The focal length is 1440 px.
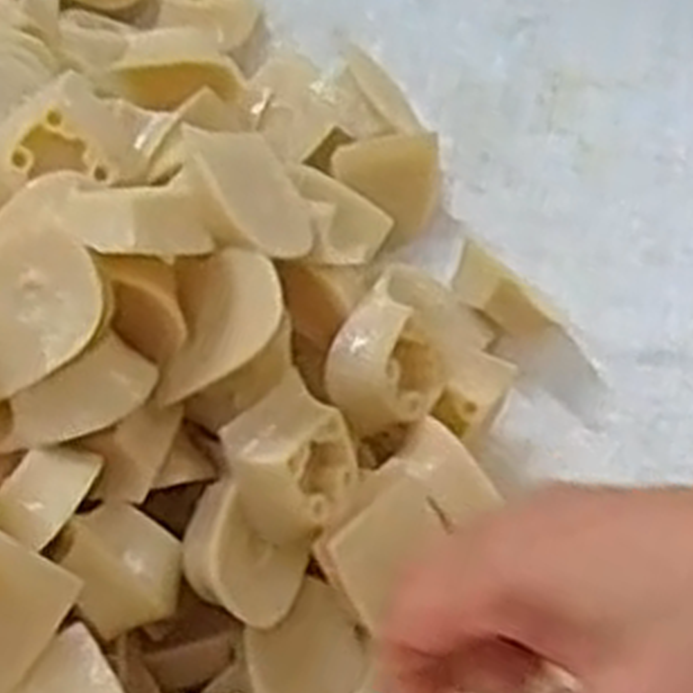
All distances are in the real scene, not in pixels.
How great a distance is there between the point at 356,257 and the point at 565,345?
3.49 inches

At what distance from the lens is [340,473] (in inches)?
16.88

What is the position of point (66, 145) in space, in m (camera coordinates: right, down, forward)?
(-0.084, -0.061, 0.432)

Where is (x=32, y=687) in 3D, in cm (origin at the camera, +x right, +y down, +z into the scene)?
(-8.3, 9.0, 37.5)

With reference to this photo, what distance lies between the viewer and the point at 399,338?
1.461 feet

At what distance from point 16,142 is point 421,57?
19.4 cm

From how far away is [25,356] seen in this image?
38.6 cm

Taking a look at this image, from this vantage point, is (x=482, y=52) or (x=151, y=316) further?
(x=482, y=52)

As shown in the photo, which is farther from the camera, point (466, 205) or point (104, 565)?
point (466, 205)

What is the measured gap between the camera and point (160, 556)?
0.408 metres

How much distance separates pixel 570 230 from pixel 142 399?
0.653 ft

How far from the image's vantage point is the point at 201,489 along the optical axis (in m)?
0.421

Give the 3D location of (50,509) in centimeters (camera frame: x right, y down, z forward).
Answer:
(-8.1, 4.5, 39.0)

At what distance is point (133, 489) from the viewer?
0.409 metres

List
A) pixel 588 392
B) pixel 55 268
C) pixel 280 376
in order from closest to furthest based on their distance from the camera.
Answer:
pixel 55 268
pixel 280 376
pixel 588 392

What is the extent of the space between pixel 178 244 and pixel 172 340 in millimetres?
31

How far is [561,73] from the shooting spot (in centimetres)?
56.1

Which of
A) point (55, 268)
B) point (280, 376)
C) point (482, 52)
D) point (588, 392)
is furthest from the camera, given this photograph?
point (482, 52)

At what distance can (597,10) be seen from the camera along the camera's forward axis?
1.882 ft

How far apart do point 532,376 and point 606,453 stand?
0.121 feet

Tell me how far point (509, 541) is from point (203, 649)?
154 millimetres

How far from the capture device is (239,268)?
1.364 feet
